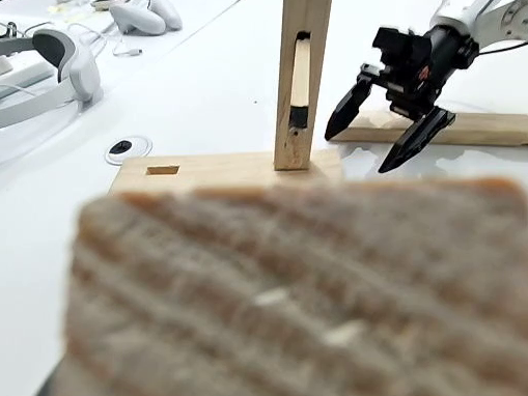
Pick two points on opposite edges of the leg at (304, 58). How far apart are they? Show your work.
Actual size ≈ 3.4 cm
Opposite edges: (281, 57), (323, 59)
Apparent size = √((323 − 281)² + (59 − 57)²) = 42 px
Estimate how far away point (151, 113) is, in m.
0.453
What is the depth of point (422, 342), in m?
0.049
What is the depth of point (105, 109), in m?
0.471
